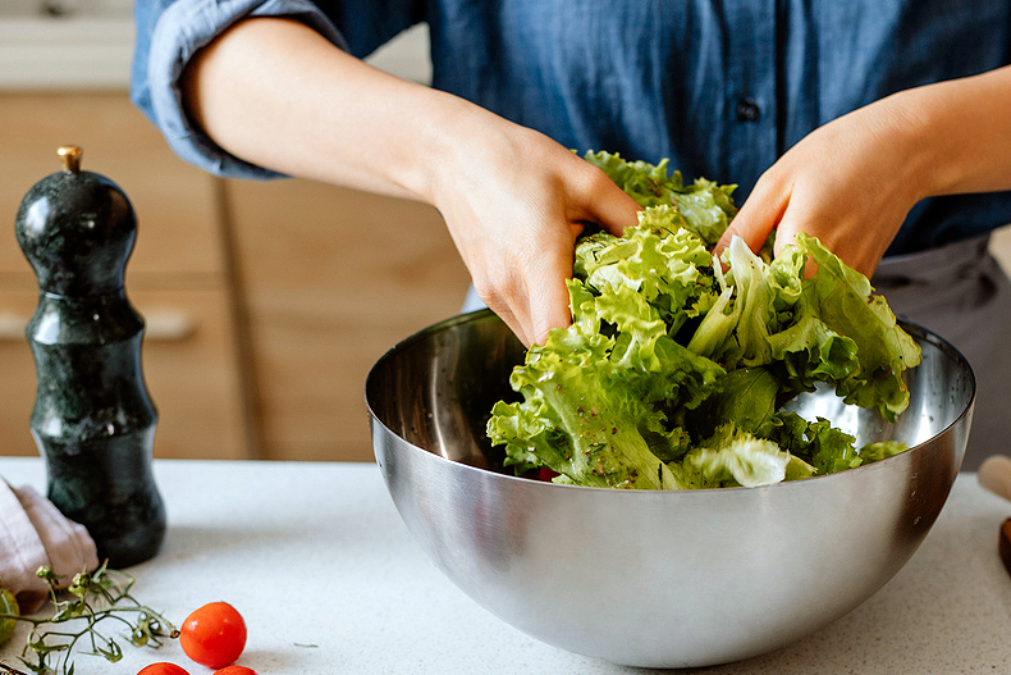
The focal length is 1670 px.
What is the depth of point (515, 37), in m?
1.088
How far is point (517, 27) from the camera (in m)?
1.083
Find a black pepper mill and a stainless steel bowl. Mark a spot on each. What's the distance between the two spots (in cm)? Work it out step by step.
Black pepper mill: at (88, 363), depth ≈ 87.7 cm
Stainless steel bowl: at (653, 536), depth ≈ 71.3 cm
Gap in the image plane ≈ 30.7 cm
Depth gap = 87.7 - 71.3 = 16.4 cm
Distance = √(gap in the image plane² + depth gap²) = √(30.7² + 16.4²) = 34.8 cm
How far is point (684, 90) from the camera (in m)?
1.079
